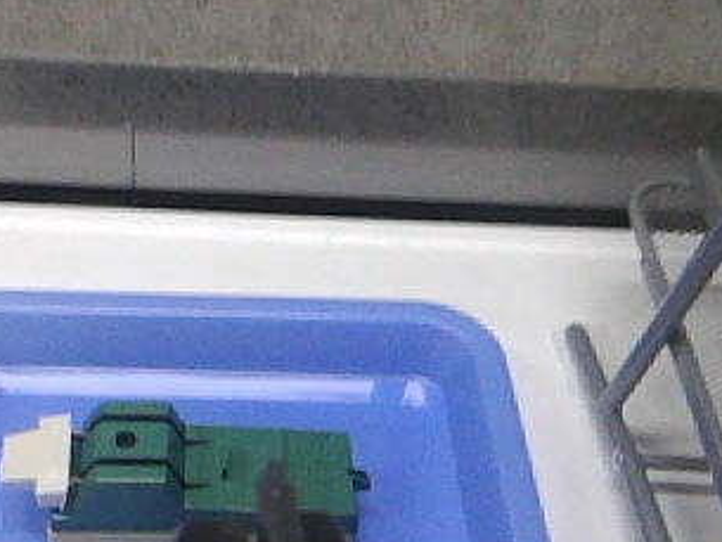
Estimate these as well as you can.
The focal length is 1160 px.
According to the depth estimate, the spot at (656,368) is 555 millimeters from the camera.
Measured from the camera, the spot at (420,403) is 526 millimeters away.
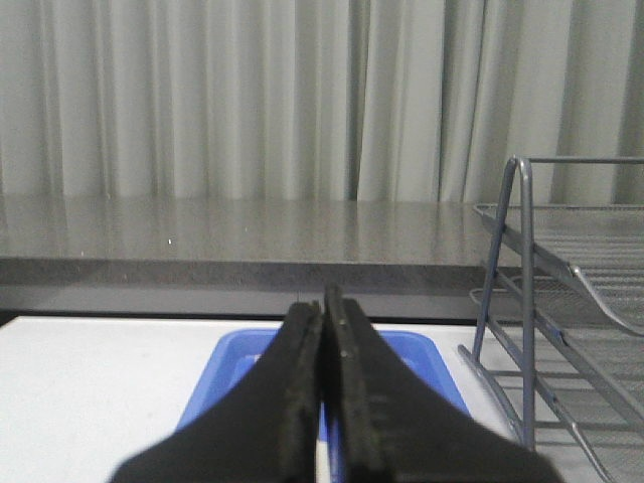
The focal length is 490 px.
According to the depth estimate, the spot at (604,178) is 1330 millimeters from the camera.
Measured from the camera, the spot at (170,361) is 616 millimeters away.
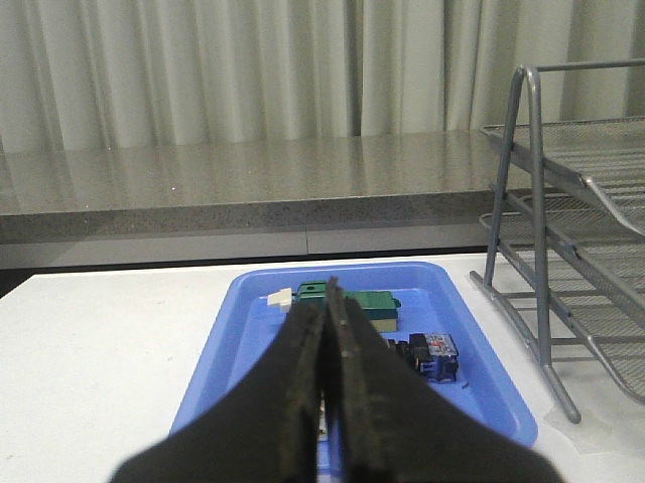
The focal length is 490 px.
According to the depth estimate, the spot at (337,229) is 729 millimeters from the camera.
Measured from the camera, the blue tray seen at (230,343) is 501 millimeters away.
